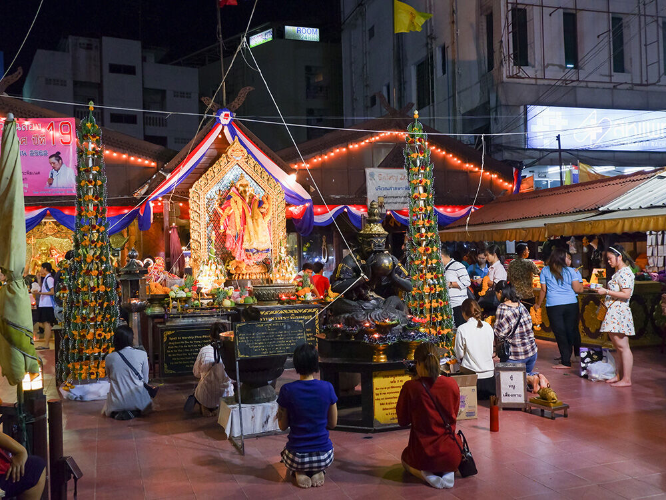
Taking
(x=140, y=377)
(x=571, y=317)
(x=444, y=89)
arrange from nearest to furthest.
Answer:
(x=140, y=377) → (x=571, y=317) → (x=444, y=89)

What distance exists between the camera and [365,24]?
94.2 ft

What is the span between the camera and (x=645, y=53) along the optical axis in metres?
22.5

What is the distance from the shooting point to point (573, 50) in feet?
71.8

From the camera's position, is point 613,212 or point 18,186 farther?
point 613,212

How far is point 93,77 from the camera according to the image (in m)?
30.8

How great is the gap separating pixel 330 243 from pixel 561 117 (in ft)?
32.1

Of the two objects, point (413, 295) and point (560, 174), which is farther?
point (560, 174)

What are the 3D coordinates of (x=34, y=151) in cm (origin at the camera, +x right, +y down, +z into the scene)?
(-723, -240, 1459)

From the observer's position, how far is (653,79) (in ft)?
74.0

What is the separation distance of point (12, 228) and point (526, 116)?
1966 centimetres

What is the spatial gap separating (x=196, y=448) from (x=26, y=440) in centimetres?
219

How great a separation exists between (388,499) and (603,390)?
431 cm

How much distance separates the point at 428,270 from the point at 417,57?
19448mm

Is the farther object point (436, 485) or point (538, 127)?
point (538, 127)

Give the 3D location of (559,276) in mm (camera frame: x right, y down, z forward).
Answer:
(3315, 385, 8797)

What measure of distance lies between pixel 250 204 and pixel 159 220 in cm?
448

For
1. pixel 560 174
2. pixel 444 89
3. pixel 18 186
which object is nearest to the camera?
pixel 18 186

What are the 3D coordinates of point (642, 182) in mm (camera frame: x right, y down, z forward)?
(6378, -1394, 12406)

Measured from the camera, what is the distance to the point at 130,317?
9.21 metres

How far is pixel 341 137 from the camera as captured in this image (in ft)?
56.7

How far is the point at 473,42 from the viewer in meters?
22.4

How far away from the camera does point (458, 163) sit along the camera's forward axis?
60.2ft
